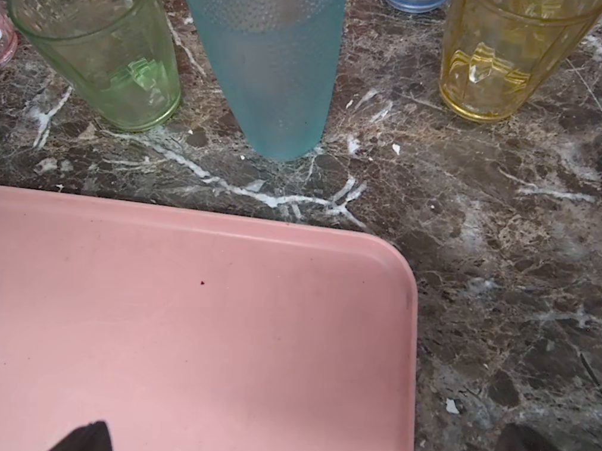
Going to the frosted teal-grey tumbler at [268, 42] after the short amber tumbler at [526, 17], would the gripper head right or left?
left
Which way does the short amber tumbler at [526, 17] slide in the picture if it's pulled toward the frosted teal-grey tumbler at [268, 42], left or right?
left
